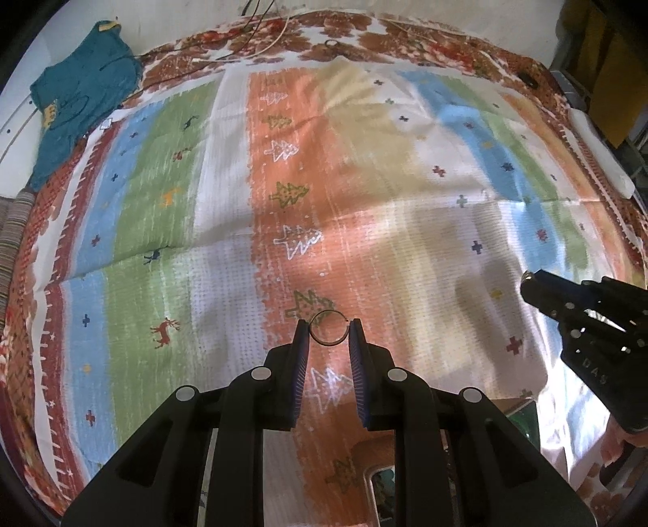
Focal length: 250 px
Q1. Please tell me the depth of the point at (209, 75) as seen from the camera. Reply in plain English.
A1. About 38 cm from the camera.

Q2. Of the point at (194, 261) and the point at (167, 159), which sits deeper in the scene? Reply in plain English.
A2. That's the point at (167, 159).

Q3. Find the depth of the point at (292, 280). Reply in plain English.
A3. 22 cm from the camera.

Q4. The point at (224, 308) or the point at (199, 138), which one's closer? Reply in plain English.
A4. It looks like the point at (224, 308) is nearer.

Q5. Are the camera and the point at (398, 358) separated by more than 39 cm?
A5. No.

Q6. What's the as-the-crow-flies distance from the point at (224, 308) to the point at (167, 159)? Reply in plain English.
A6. Looks like 24 cm.

